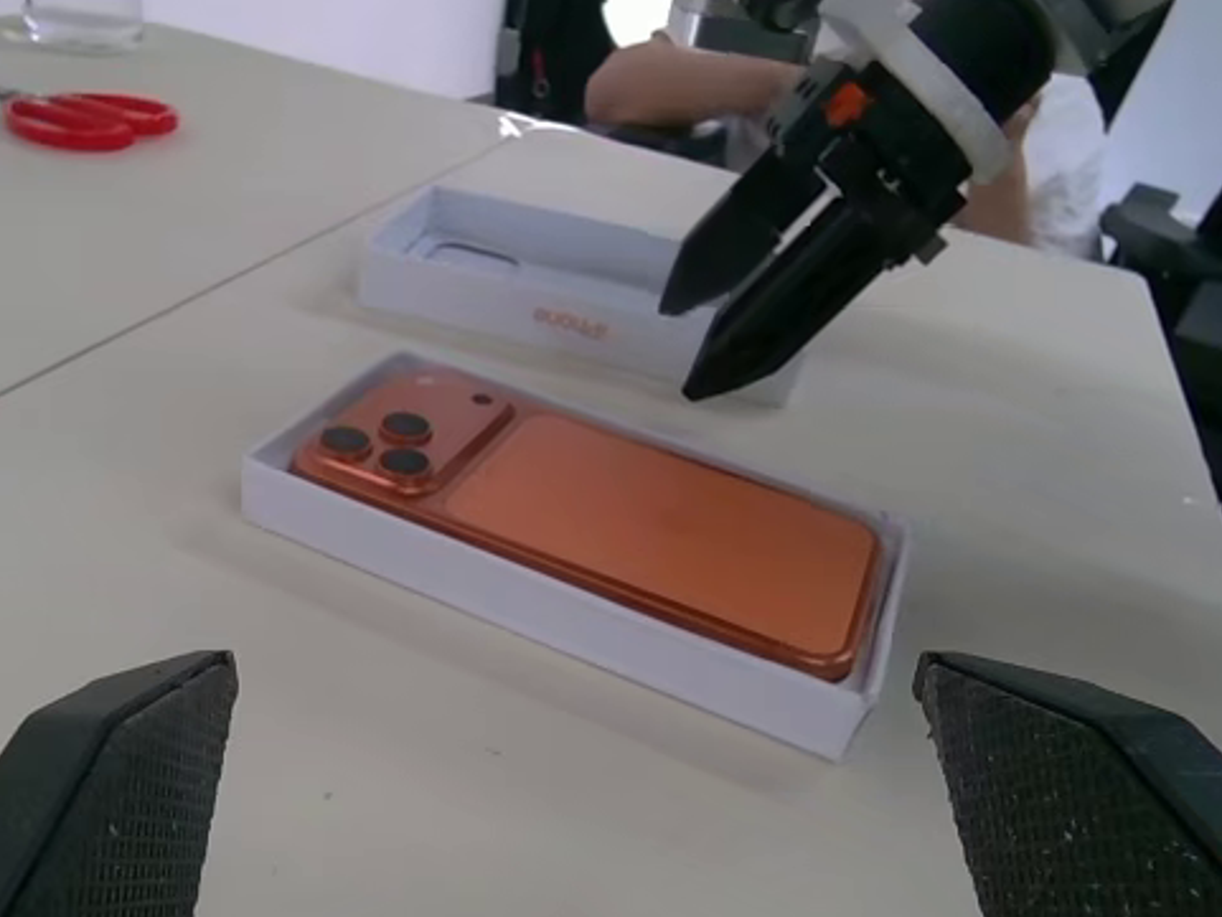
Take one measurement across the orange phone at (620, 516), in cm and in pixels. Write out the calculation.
Real size ≈ 15.3 cm
Edge pixels: (342, 414), (871, 609)
Size in the image = √((871 − 342)² + (609 − 414)²) = 564 px
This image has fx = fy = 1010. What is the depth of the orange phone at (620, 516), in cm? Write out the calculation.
Distance from the camera = focal length × real size ÷ size in the image = 1010 × 15.3 ÷ 564 = 27.4 cm
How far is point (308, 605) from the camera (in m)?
0.254
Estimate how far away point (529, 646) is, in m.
0.255
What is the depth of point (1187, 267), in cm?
97.2
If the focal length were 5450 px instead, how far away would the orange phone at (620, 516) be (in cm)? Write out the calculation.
Distance from the camera = focal length × real size ÷ size in the image = 5450 × 15.3 ÷ 564 = 147.8 cm
